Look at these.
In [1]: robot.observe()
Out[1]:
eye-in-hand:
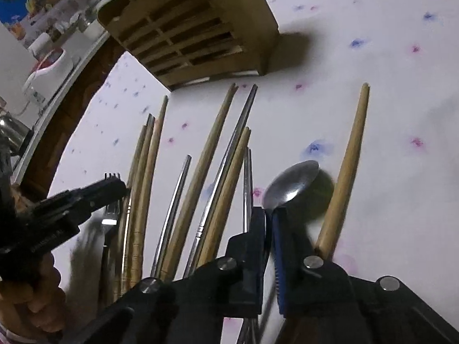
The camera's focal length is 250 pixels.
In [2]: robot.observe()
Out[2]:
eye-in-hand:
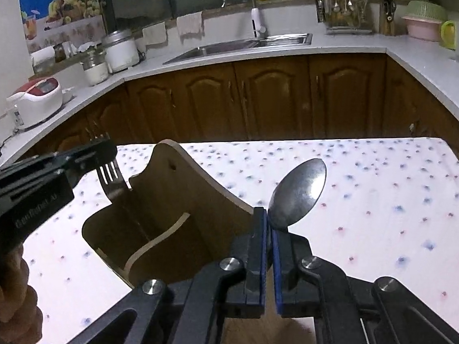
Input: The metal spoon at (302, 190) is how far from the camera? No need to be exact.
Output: About 0.11 meters from the camera.
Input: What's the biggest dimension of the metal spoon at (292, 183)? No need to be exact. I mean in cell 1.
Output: Estimated 0.04 meters.
